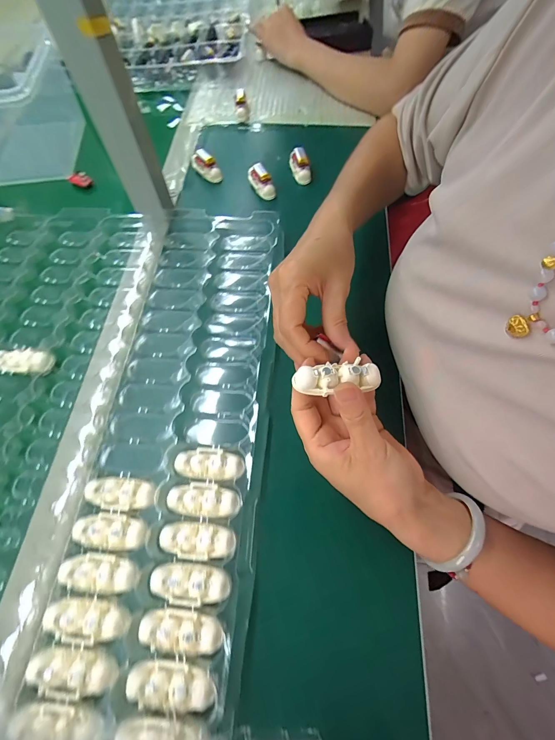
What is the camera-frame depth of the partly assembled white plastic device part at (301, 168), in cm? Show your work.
Edge pixels: (296, 147), (303, 186)
Physical size across the line of sight: about 5.8 cm
Size in the image = sqrt((303 - 296)^2 + (186 - 147)^2) = 40 px
Focal length: about 320 px
Depth = focal length * physical size / size in the image = 320 * 5.8 / 40 = 46.4 cm
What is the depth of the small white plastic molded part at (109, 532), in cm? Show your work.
Edge pixels: (72, 528), (146, 536)
Physical size across the line of sight: about 6.4 cm
Size in the image = sqrt((146 - 72)^2 + (536 - 528)^2) = 74 px
Depth = focal length * physical size / size in the image = 320 * 6.4 / 74 = 27.7 cm
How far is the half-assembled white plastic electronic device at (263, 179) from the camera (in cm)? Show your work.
Edge pixels: (254, 163), (269, 201)
Physical size across the line of sight: about 5.8 cm
Size in the image = sqrt((269 - 254)^2 + (201 - 163)^2) = 41 px
Depth = focal length * physical size / size in the image = 320 * 5.8 / 41 = 45.3 cm
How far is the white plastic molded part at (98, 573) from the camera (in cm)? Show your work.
Edge pixels: (58, 570), (140, 577)
Physical size across the line of sight: about 6.7 cm
Size in the image = sqrt((140 - 58)^2 + (577 - 570)^2) = 82 px
Depth = focal length * physical size / size in the image = 320 * 6.7 / 82 = 26.1 cm
